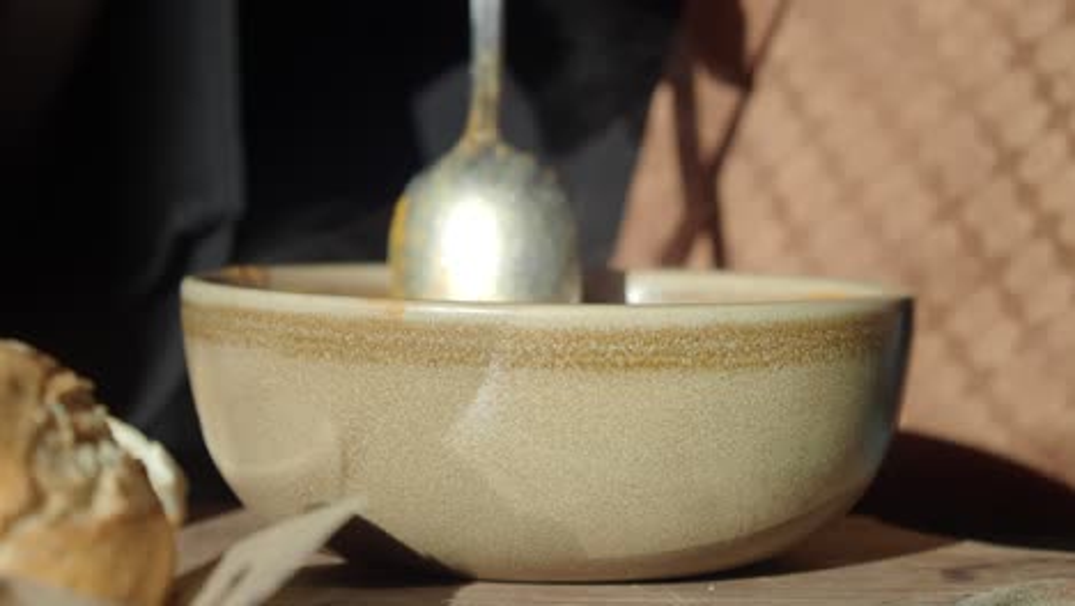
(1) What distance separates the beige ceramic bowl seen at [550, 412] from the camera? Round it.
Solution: 0.45 metres
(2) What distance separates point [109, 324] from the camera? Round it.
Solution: 0.64 metres
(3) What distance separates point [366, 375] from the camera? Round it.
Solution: 0.46 metres
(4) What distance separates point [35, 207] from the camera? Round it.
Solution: 0.64 metres
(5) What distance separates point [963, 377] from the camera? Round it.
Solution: 0.60 metres
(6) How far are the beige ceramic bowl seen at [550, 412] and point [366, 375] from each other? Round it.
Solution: 0.04 metres
